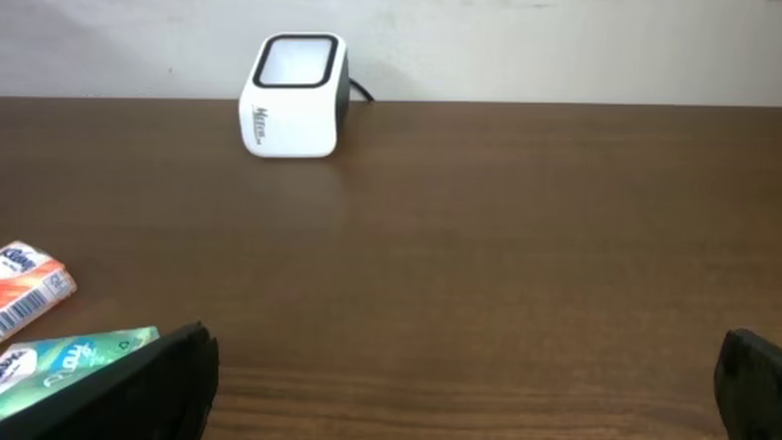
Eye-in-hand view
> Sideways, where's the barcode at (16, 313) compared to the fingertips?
left by 26.8 centimetres
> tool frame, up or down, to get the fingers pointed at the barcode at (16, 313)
down
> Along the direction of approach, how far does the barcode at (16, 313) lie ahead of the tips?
roughly 16.8 centimetres
